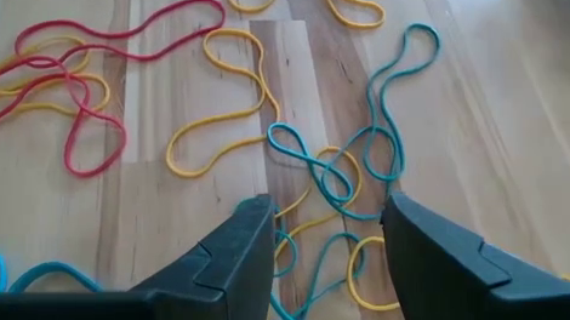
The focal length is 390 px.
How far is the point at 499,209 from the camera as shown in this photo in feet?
0.849

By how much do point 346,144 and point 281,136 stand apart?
4.3cm

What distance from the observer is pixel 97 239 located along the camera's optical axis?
223 millimetres

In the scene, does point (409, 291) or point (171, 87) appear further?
point (171, 87)

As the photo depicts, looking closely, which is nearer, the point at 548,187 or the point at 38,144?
the point at 38,144

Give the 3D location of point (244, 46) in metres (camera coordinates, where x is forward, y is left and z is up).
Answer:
(0.288, 0.030, 0.084)

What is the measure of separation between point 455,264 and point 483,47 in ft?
0.999

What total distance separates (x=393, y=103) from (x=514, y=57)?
0.124 m

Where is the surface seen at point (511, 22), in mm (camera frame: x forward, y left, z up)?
(331, -198, 121)

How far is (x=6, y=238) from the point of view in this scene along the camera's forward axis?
0.717 ft

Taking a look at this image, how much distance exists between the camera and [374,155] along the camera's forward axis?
0.264 metres

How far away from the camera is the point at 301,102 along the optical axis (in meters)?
0.274

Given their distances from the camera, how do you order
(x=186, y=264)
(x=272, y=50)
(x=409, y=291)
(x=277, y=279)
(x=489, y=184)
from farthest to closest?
(x=272, y=50) > (x=489, y=184) > (x=277, y=279) > (x=409, y=291) > (x=186, y=264)

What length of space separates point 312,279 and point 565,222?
17.9 centimetres

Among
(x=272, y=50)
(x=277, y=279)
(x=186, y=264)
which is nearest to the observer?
(x=186, y=264)

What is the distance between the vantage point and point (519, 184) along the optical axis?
0.268 metres

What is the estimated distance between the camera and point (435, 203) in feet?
0.838

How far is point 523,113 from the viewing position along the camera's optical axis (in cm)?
29.3

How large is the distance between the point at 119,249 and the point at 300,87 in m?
0.155

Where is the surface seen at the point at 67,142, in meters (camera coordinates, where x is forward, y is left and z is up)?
(0.242, 0.132, 0.011)

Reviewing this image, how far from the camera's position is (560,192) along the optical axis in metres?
0.269

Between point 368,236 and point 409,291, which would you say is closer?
point 409,291

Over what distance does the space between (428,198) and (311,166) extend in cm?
8.0
